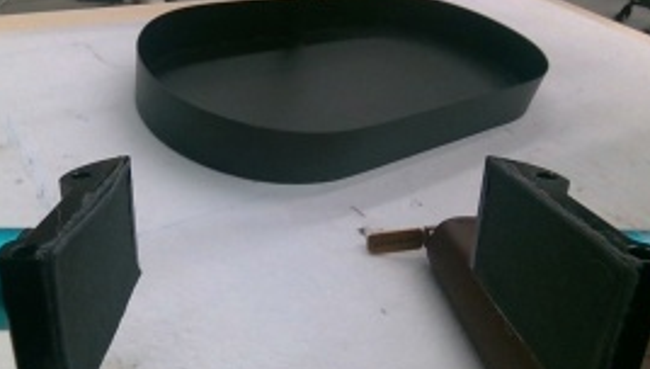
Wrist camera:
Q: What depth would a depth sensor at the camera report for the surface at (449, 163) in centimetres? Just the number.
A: 30
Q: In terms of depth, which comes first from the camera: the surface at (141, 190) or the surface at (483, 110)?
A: surface at (141, 190)
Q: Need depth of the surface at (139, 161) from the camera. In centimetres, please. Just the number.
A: 24
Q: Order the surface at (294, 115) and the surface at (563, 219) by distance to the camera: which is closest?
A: surface at (563, 219)
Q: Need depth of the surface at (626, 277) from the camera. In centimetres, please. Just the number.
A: 8
